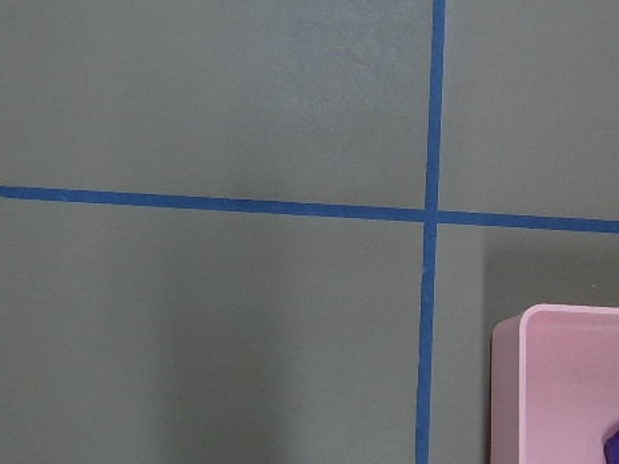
Judging from the image, how far is the spot at pixel 149,161 from the spot at pixel 386,263?
[A] 32.5 centimeters
[B] 20.6 centimeters
B
Please give distance of the spot at pixel 318,208 from the spot at pixel 184,172.
[A] 11.1 centimeters
[B] 5.7 centimeters
A
Say the depth of the spot at pixel 25,184.
[A] 24.1 centimeters
[B] 49.9 centimeters
[C] 11.7 centimeters
[D] 5.6 centimeters
B
